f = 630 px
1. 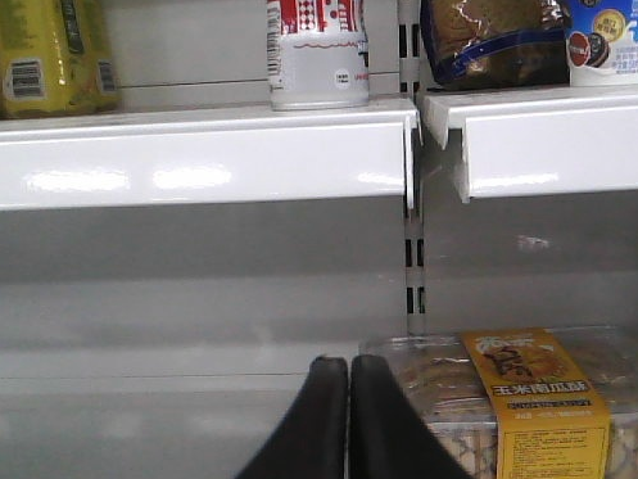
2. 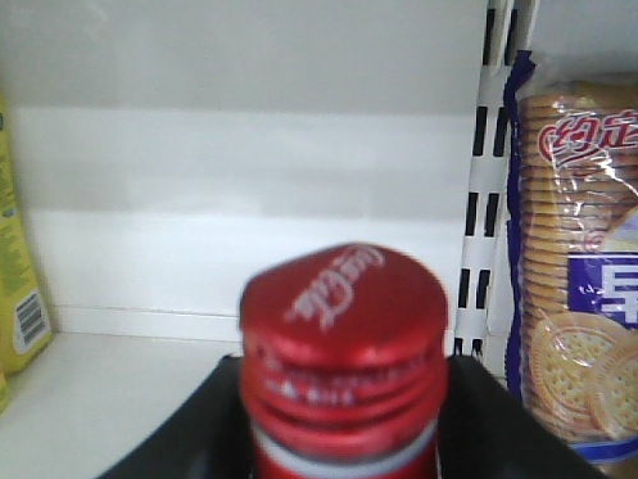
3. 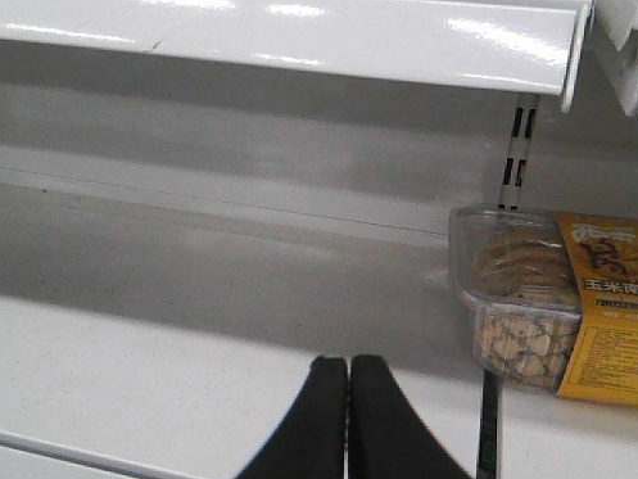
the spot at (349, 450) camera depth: 10.0 cm.
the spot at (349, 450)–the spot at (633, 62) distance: 17.3 cm.
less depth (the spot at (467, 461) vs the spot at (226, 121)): The spot at (467, 461).
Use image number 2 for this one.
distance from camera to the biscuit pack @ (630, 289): 26.7 cm.
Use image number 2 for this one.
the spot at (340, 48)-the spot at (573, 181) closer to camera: The spot at (573, 181).
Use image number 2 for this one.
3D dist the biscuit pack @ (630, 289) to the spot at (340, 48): 18.5 cm.
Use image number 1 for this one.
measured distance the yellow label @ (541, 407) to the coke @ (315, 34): 28.3 cm.
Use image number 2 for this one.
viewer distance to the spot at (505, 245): 37.1 cm.
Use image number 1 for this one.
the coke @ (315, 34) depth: 31.3 cm.
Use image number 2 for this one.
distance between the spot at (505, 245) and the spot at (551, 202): 9.8 cm.
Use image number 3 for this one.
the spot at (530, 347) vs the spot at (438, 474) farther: The spot at (530, 347).
